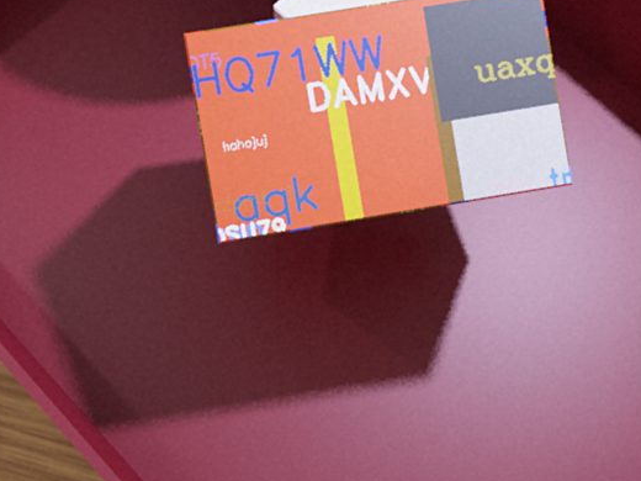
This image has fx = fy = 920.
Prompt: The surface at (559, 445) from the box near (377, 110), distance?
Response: ~180 millimeters

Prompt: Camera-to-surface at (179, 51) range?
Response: ~456 millimeters

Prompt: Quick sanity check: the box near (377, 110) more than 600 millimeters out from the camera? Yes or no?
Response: No

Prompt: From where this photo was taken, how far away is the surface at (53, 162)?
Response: ~437 millimeters

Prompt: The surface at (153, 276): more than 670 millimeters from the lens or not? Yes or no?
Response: No

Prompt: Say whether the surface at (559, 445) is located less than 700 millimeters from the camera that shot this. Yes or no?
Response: Yes

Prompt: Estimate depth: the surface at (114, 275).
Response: ~420 millimeters

